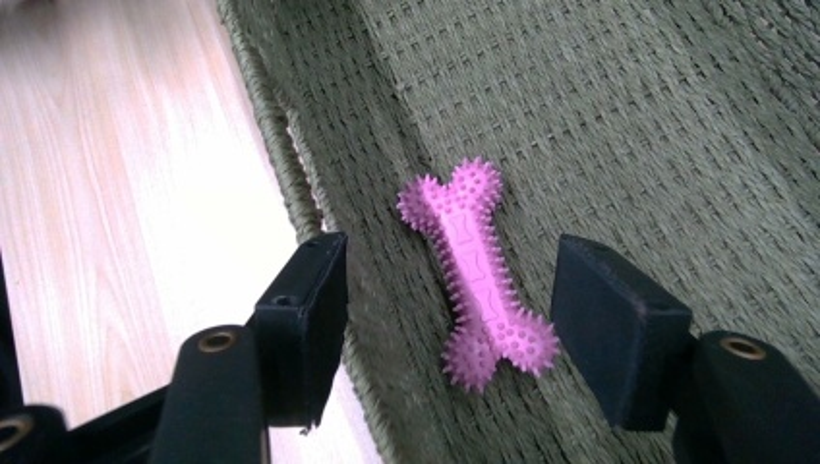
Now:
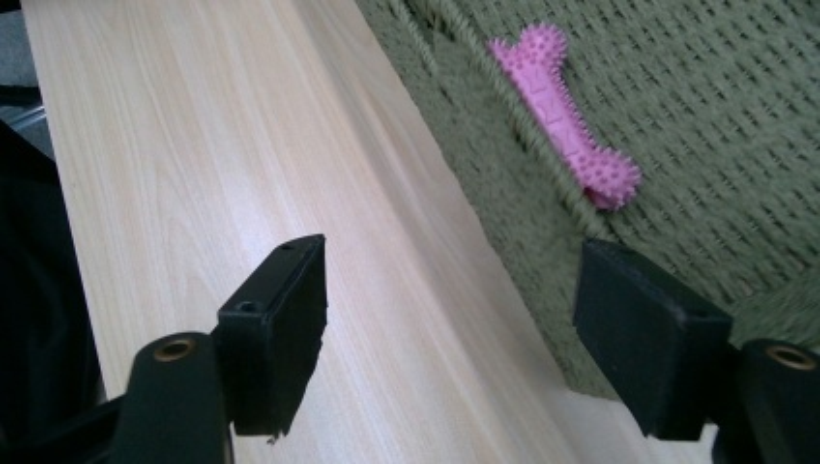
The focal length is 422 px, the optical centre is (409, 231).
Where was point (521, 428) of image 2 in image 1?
out of view
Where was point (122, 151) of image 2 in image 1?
[65, 250]
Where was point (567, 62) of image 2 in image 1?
[508, 188]
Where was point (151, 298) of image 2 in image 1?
[87, 411]
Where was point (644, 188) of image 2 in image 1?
hidden
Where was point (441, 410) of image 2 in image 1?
out of view
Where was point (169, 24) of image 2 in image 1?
[115, 109]
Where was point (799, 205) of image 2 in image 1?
hidden
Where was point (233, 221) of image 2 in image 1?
[167, 336]
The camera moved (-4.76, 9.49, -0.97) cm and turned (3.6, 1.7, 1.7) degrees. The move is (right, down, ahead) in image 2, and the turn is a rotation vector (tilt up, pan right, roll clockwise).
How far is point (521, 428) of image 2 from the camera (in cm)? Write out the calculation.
In image 1: out of view, so can't triangulate
Depth ≈ 21.2 cm
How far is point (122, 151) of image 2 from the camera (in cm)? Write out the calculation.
In image 1: (65, 250)
Lens distortion: small
Corrected for the turn = (65, 250) rotated by (-3.6, -1.7, -1.7) degrees = (43, 288)
Parallax in y = 288 − 151 = 137 px
Pixels from centre = 288 − 231 = 57 px
Depth = (focal length × move down − pixels from centre × move ahead) ÷ parallax = (422 × 9.49 − 57 × (-0.97)) ÷ 137 = (4004.78 − (-55.29)) ÷ 137 = 4060.07 ÷ 137 = 29.6 cm
